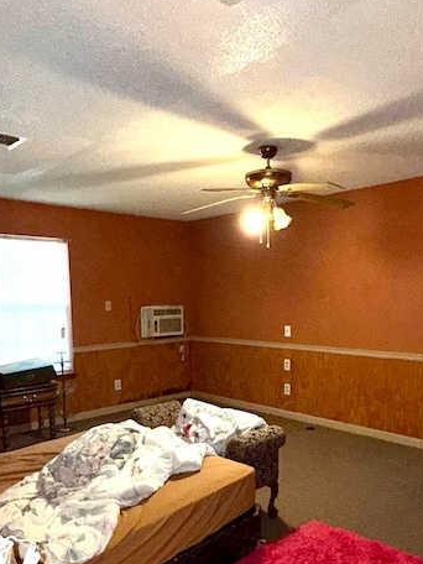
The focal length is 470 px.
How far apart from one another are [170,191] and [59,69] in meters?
2.33

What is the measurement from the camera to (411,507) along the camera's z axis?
2.90 m

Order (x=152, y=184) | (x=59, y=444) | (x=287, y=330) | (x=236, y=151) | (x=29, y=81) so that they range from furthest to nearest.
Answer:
1. (x=287, y=330)
2. (x=152, y=184)
3. (x=236, y=151)
4. (x=59, y=444)
5. (x=29, y=81)

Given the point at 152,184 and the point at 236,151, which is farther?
the point at 152,184

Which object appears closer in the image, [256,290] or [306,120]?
[306,120]

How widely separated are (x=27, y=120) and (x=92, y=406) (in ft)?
11.2

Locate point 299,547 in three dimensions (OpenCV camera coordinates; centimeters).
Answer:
(50, 149, 245)

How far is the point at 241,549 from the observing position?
7.71 ft

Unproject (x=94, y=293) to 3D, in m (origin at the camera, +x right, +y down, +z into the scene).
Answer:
(-1.29, 0.17, 5.39)

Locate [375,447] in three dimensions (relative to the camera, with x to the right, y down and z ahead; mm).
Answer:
(1487, 1507, 4061)

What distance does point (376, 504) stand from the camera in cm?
297

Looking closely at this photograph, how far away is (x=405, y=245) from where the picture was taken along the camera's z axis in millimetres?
4224

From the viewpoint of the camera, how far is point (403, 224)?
424 centimetres

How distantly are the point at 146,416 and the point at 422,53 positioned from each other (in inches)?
96.1

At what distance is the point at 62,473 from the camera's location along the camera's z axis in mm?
2262

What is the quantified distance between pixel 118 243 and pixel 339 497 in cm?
372

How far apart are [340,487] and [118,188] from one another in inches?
123

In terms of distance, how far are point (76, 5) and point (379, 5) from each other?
1.03 meters

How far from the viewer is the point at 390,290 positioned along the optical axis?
4.31m

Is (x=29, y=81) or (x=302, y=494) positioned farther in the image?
(x=302, y=494)

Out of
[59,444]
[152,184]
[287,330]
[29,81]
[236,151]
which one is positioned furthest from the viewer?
[287,330]

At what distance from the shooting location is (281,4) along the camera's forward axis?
1.75m

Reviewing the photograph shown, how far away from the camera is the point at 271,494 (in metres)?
2.84
